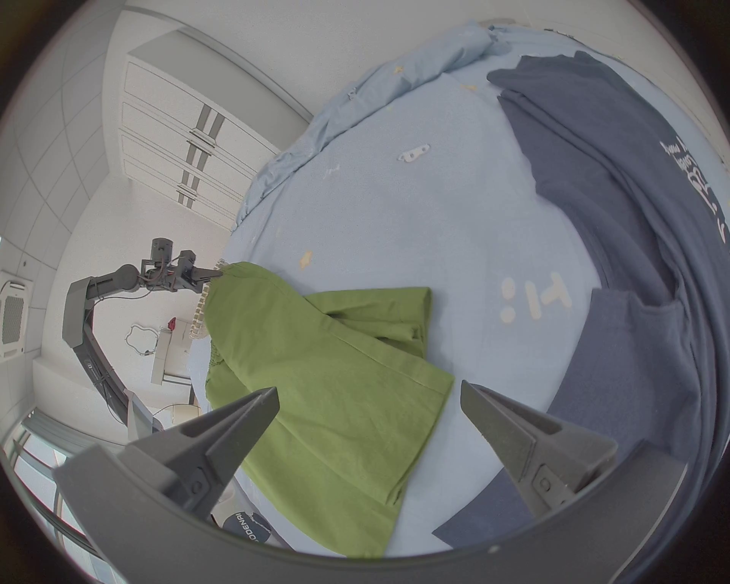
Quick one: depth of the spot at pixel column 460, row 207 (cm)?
Roughly 17.0 cm from the viewpoint.

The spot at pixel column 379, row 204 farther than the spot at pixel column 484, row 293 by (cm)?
By about 11.8 cm.

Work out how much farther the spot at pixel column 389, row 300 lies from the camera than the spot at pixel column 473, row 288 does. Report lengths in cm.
2.3 cm.

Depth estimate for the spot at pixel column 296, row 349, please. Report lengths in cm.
Roughly 20.8 cm.

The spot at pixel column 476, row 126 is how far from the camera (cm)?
It's about 18.8 cm away.

